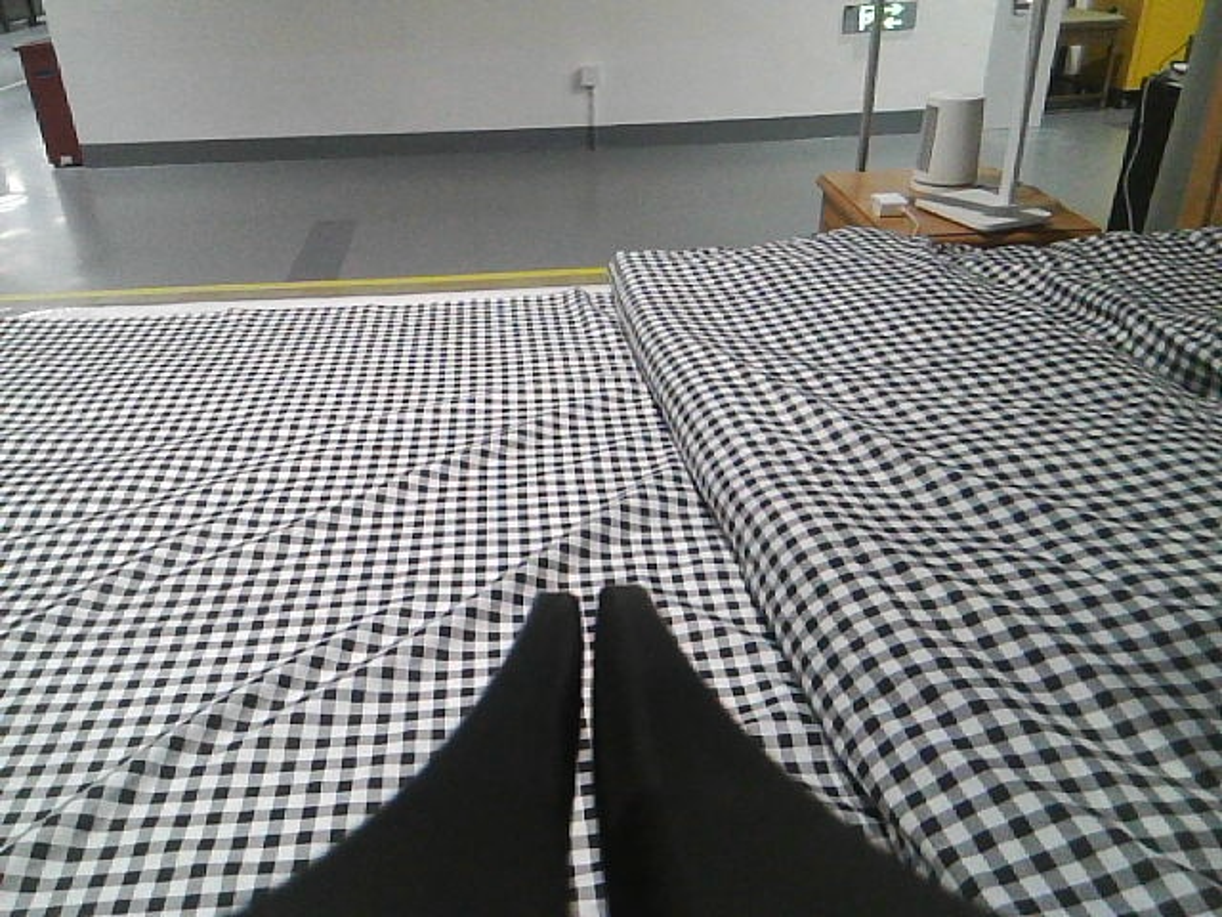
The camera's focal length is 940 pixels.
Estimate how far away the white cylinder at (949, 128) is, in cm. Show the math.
Actual size ≈ 17.9 cm
Edges: (944, 186), (953, 93)
Size in pixels = √((953 − 944)² + (186 − 93)²) = 93 px
Distance from the camera = focal length × actual size / size in pixels = 940 × 17.9 / 93 = 180.9 cm
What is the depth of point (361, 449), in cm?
106.7
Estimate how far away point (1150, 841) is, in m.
0.50
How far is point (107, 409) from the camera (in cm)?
117.6
